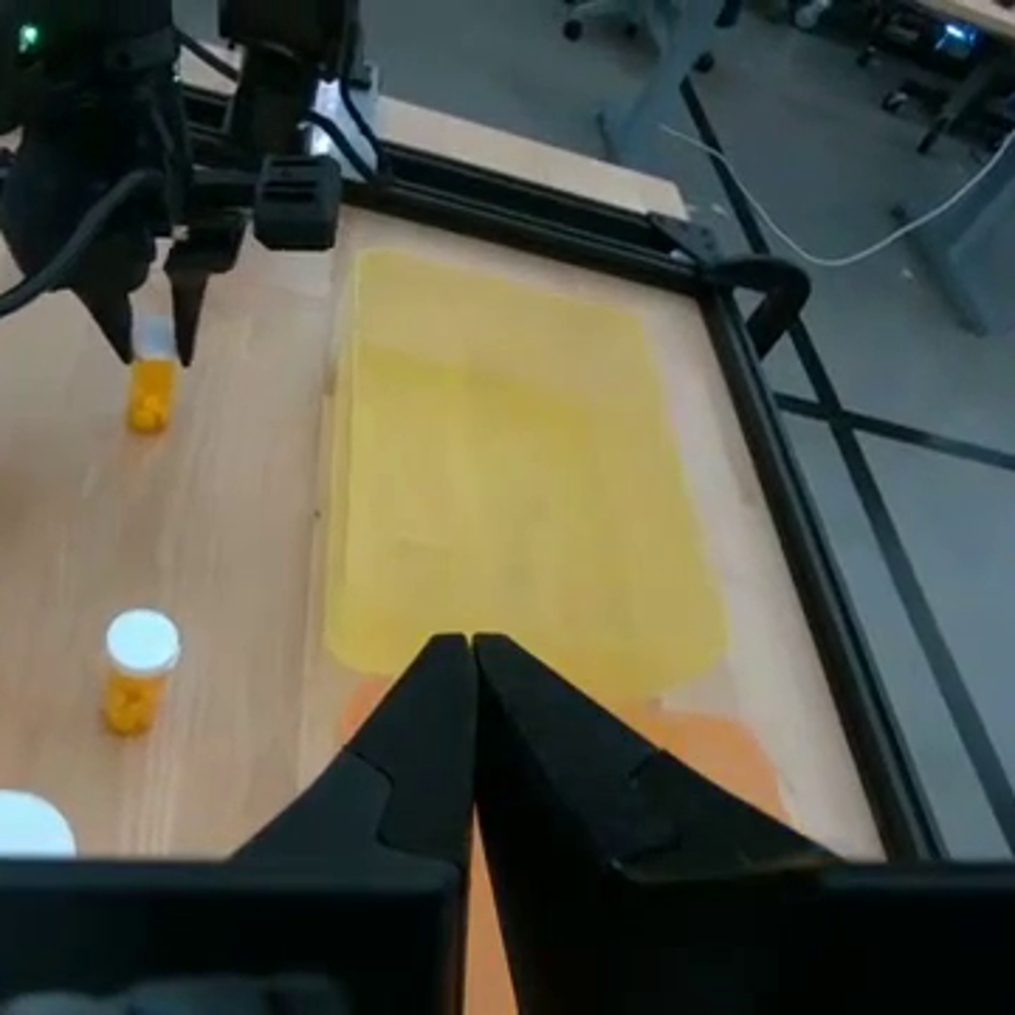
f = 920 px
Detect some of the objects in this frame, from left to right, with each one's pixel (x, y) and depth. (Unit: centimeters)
- yellow plastic tray: [506, 458], 55.2 cm
- orange plastic sheet: [726, 751], 38.7 cm

